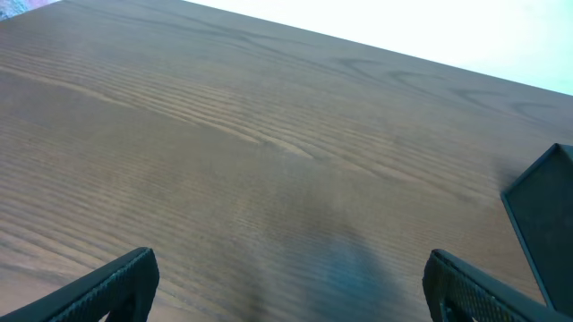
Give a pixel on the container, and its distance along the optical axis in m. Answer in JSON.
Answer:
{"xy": [547, 210], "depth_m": 0.259}

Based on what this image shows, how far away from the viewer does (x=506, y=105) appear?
0.470 m

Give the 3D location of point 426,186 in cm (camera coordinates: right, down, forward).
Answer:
(15.0, 2.8, 31.7)

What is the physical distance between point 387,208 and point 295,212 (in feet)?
0.308

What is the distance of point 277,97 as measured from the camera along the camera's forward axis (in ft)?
1.303

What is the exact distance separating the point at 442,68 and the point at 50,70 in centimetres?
62.0

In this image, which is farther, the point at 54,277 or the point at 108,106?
the point at 108,106

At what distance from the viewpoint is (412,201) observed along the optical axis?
0.982 ft

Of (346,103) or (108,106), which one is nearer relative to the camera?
(108,106)

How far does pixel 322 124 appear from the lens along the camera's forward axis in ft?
1.211

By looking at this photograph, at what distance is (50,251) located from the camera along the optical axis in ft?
0.709

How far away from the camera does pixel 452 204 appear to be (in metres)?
0.305

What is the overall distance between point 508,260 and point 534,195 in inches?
2.71

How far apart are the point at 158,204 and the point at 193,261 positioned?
0.216 feet

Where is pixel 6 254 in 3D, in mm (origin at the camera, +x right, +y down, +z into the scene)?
(-207, 68, 211)

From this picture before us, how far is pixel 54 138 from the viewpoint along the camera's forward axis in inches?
11.52

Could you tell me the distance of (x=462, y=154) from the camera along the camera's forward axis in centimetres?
36.5

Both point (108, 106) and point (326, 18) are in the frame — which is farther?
point (326, 18)
